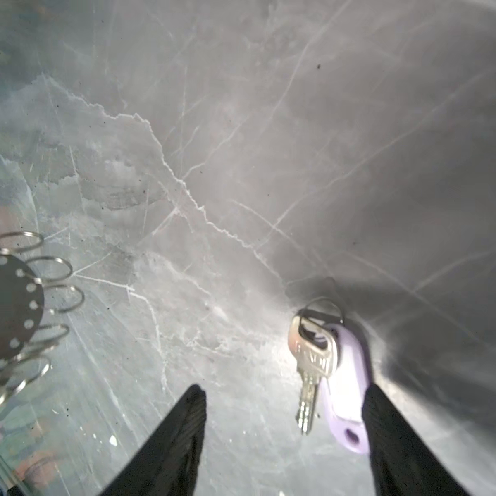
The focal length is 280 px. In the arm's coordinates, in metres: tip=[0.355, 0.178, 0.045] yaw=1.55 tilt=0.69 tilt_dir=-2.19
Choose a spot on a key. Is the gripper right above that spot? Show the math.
Key: pixel (311, 342)
Where the gripper would land: (313, 363)
Error right in the image ≈ -0.001 m
Error up in the image ≈ 0.009 m
Image right, in the arm's axes = (cos(yaw), sin(yaw)) = (cos(1.55), sin(1.55)) = (0.021, 1.000)
Image up, in the arm's axes = (-sin(yaw), cos(yaw)) = (-1.000, 0.021)
Move = error right × image right + error up × image up = -0.001 × (0.021, 1.000) + 0.009 × (-1.000, 0.021) = (-0.009, -0.001) m
New position = tip + move = (0.355, 0.178) + (-0.009, -0.001) = (0.346, 0.177) m
Distance to move = √((-0.009)² + (-0.001)²) = 0.009 m
Lined up (within 0.02 m)? 0.009 < 0.02, so yes
